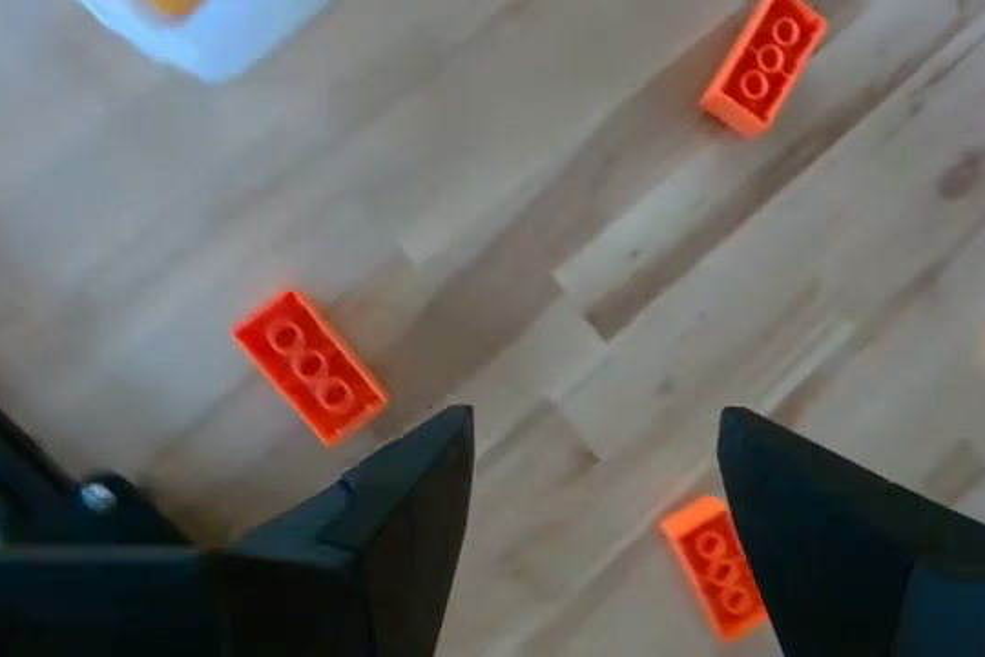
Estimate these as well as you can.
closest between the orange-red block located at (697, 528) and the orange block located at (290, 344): orange block
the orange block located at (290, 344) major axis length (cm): 6.4
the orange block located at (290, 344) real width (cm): 3.2
